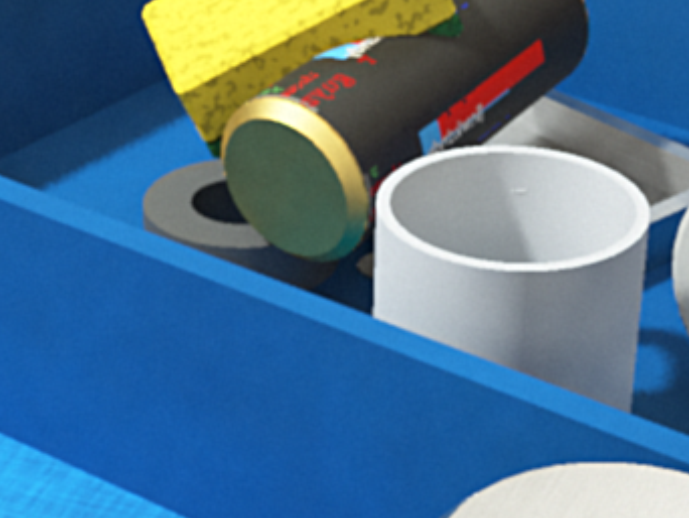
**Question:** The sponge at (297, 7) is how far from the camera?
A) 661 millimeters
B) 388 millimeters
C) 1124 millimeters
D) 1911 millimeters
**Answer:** A) 661 millimeters

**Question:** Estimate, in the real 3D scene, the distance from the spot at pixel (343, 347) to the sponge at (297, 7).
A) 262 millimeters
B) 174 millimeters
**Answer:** B) 174 millimeters

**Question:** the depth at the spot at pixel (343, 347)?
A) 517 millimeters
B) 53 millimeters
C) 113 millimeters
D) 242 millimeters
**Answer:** A) 517 millimeters

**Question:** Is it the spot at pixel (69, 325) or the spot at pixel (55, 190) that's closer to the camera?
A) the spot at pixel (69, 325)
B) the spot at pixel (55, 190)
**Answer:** A) the spot at pixel (69, 325)

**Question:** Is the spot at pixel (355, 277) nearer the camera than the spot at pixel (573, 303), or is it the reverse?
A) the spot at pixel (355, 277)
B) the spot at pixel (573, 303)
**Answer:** B) the spot at pixel (573, 303)

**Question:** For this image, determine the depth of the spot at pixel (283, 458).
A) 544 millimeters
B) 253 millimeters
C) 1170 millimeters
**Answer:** A) 544 millimeters

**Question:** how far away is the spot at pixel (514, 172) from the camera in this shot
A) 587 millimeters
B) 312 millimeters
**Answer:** A) 587 millimeters

